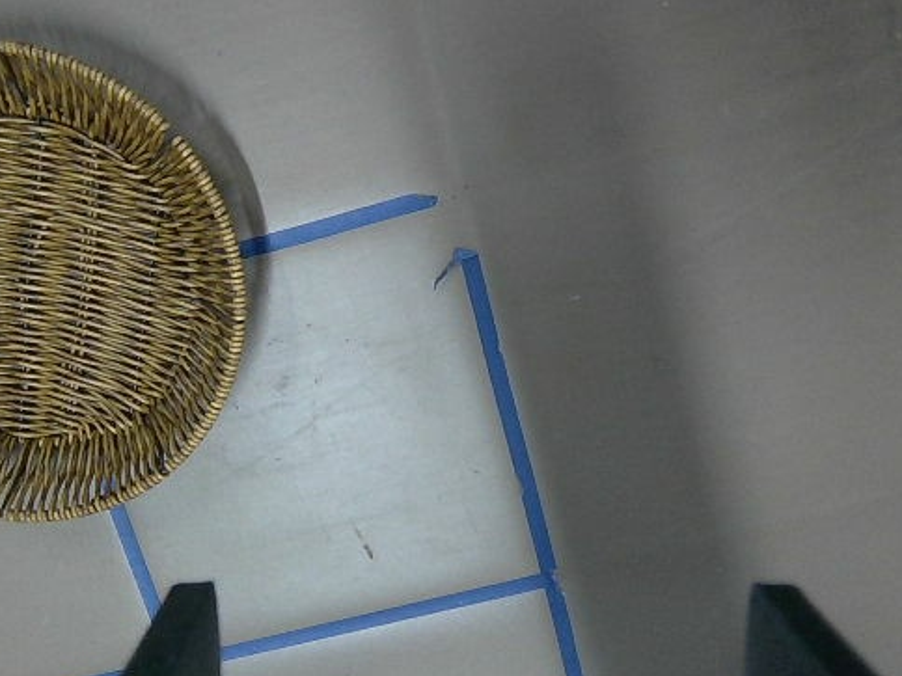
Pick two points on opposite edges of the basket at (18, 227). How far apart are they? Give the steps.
Actual size ≈ 24.9 cm
Opposite edges: (18, 43), (18, 518)
Size in pixels = 518 - 43 = 475 px
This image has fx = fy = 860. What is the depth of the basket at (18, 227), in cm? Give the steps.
Depth = focal length · actual size / size in pixels = 860 · 24.9 / 475 = 45.1 cm
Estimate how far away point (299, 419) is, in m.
0.486
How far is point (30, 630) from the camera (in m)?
0.518
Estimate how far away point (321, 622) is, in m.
0.514
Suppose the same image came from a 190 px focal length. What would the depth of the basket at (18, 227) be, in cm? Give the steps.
Depth = focal length · actual size / size in pixels = 190 · 24.9 / 475 = 10.0 cm
